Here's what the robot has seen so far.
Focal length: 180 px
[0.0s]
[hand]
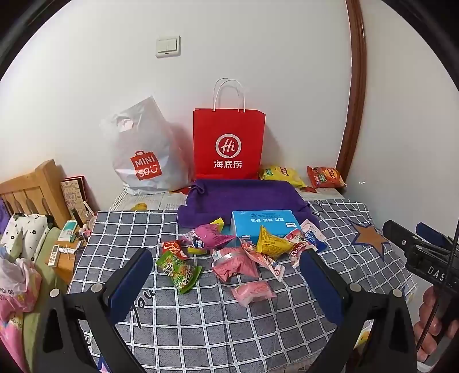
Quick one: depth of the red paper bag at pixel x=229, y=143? The camera is 55.6 centimetres from the red paper bag at pixel x=229, y=143.
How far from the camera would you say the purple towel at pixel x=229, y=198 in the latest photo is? 56.9 centimetres from the camera.
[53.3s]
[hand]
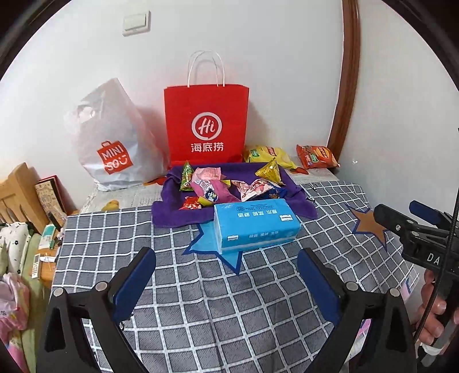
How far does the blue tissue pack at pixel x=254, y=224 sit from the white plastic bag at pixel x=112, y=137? About 40.2 centimetres.
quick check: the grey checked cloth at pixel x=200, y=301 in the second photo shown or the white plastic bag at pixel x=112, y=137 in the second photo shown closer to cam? Should be the grey checked cloth.
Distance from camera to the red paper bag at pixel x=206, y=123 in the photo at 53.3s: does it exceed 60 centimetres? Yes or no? No.
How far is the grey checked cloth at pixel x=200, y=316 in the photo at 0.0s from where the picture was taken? 25.1 centimetres, roughly.
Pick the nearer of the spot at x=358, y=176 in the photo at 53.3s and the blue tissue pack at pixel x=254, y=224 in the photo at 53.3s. The blue tissue pack at pixel x=254, y=224 in the photo at 53.3s is closest.
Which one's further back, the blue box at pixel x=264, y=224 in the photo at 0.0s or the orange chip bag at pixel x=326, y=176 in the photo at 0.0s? The orange chip bag, I'd say.
